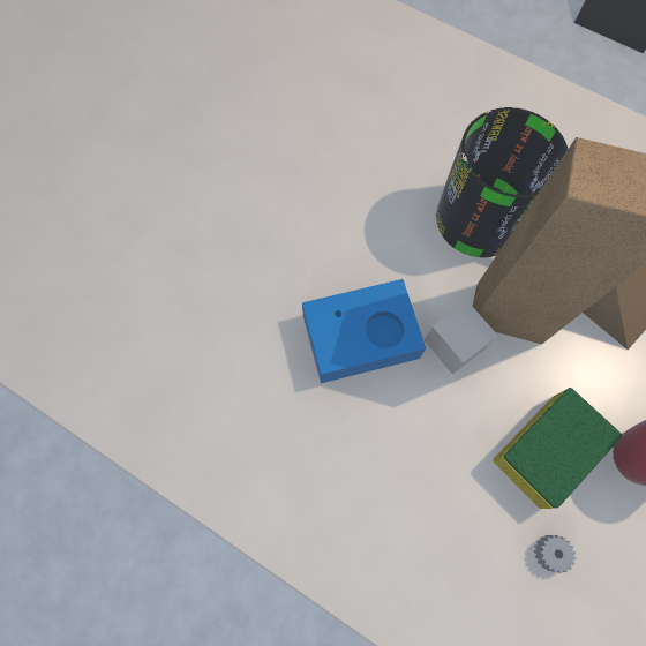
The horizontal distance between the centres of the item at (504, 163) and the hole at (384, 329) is 174mm.
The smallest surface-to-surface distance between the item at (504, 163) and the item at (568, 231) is 30mm.
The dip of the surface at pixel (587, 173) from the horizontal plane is 0 degrees.
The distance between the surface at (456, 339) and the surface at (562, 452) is 130mm.
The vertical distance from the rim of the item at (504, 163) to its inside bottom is 112mm.
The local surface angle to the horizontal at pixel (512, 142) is 90 degrees.
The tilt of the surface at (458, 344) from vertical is 89 degrees.
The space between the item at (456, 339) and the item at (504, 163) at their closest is 69mm.
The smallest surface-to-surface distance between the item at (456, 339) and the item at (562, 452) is 74mm.
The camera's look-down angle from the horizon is 70 degrees.
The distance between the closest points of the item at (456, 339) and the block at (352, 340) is 10mm.
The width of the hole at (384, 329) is 36mm.
